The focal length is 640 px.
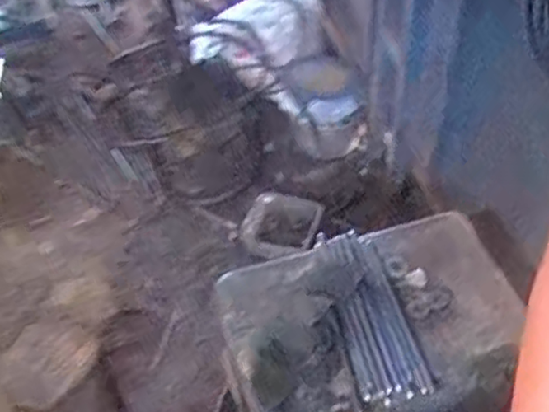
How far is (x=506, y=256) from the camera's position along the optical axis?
1303mm

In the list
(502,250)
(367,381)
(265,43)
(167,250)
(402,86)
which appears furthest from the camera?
(265,43)

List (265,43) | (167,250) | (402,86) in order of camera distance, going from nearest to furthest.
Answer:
1. (402,86)
2. (167,250)
3. (265,43)

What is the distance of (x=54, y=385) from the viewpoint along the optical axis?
1300 mm

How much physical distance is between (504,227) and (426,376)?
453 mm

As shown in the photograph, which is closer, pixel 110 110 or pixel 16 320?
pixel 16 320

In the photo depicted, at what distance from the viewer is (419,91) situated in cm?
139.2

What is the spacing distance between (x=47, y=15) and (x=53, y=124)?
2.040ft

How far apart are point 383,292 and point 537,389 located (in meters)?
0.678

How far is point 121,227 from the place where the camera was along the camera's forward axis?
1672 mm

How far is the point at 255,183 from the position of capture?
175.3 cm

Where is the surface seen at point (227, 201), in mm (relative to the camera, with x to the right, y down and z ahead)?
(-128, -12, 1725)

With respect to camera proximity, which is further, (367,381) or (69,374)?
(69,374)

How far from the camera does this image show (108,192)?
1.805m

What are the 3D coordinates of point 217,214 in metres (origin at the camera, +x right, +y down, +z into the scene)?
(-0.154, 0.023, 1.709)

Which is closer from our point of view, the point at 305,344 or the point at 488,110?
the point at 305,344

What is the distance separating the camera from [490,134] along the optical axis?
1.318 m

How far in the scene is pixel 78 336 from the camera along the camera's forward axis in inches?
55.86

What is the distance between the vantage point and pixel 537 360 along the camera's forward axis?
0.427m

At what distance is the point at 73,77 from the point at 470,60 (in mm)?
1452

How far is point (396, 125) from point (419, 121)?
70mm

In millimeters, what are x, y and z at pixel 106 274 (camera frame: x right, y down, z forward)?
(-433, 178, 1646)

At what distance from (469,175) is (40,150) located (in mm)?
1215
